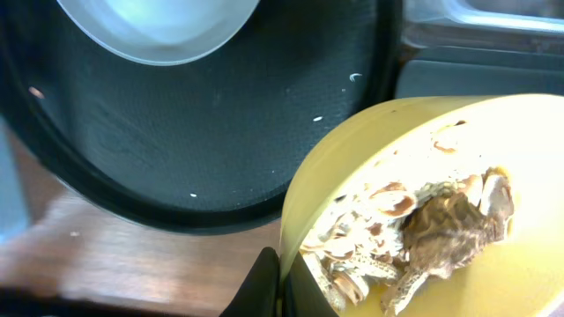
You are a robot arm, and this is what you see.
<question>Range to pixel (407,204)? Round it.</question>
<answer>approximately 11 centimetres</answer>
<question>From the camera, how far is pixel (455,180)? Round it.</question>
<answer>approximately 11 centimetres</answer>
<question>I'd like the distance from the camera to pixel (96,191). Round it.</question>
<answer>approximately 29 centimetres</answer>
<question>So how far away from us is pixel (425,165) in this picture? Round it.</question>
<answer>approximately 10 centimetres</answer>
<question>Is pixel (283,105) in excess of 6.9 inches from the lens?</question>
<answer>yep</answer>
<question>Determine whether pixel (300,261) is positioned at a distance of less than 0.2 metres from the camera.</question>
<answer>yep</answer>
